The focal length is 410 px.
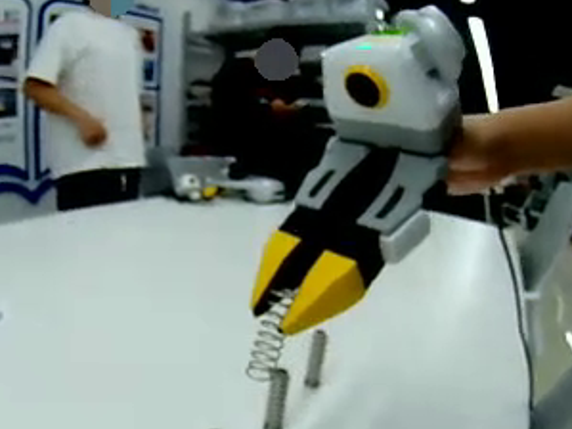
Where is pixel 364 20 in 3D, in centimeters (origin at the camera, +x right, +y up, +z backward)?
(52.5, 119.1, -226.8)

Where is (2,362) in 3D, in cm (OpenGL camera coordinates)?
(-28.7, -14.6, -32.0)

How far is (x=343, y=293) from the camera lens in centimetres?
20.1

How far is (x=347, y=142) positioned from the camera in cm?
26.5

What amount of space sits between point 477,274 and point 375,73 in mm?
746

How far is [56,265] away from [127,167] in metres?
0.921

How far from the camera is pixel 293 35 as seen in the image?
2758 mm

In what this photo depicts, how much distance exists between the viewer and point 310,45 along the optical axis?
2.939 metres

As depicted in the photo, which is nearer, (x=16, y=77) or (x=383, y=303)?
(x=383, y=303)

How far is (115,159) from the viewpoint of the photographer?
4.633 feet

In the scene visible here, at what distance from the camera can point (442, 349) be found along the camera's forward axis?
473mm

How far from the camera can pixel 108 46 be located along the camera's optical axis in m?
1.337

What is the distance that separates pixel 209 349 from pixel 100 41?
4.404 ft

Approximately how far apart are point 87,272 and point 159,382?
1.124 feet

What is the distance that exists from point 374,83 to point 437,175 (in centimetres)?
6.1

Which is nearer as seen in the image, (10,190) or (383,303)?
(383,303)

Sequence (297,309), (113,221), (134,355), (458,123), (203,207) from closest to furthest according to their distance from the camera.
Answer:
1. (297,309)
2. (458,123)
3. (134,355)
4. (113,221)
5. (203,207)

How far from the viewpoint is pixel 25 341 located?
1.212 ft

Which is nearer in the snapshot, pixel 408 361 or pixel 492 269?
pixel 408 361

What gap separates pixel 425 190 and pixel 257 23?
9.176 feet

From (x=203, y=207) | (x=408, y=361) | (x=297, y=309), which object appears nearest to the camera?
(x=297, y=309)

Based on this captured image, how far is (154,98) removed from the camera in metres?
2.684

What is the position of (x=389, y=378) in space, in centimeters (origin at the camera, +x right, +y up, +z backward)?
(11.6, -16.7, -39.9)
